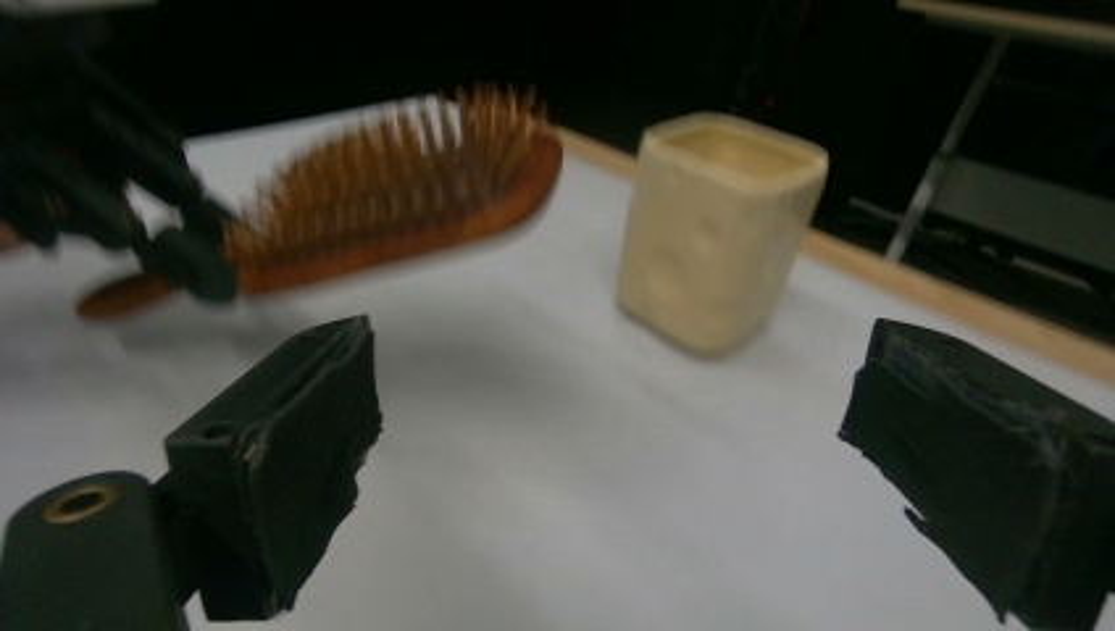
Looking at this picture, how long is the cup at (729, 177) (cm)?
13.5cm
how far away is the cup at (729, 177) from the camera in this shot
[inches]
10.8in
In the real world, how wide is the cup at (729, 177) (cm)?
9.4cm
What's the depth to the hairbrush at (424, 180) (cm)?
20.8cm
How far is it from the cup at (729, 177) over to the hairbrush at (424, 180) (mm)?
147mm
